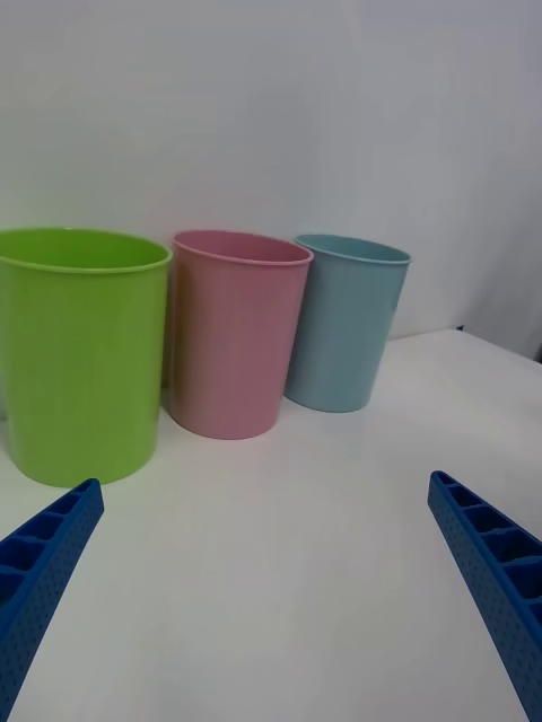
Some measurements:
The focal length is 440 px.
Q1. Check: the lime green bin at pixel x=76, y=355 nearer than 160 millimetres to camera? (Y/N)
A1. N

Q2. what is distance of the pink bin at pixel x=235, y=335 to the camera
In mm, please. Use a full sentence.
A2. From the viewpoint of this photo, the pink bin at pixel x=235, y=335 is 476 millimetres away.

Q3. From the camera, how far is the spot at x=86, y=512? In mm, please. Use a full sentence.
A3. The estimated depth of the spot at x=86, y=512 from the camera is 137 millimetres.

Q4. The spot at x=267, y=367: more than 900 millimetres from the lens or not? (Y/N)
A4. N

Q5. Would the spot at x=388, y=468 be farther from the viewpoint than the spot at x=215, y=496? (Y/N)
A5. Y

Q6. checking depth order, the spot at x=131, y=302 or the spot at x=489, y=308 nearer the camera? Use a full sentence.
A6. Of the spot at x=489, y=308 and the spot at x=131, y=302, the one nearer the lens is the spot at x=131, y=302.

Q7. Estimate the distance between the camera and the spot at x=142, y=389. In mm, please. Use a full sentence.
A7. In this image, the depth of the spot at x=142, y=389 is roughly 427 millimetres.

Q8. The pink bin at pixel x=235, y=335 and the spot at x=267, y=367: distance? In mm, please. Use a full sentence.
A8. The 3D distance between the pink bin at pixel x=235, y=335 and the spot at x=267, y=367 comes to 61 millimetres.

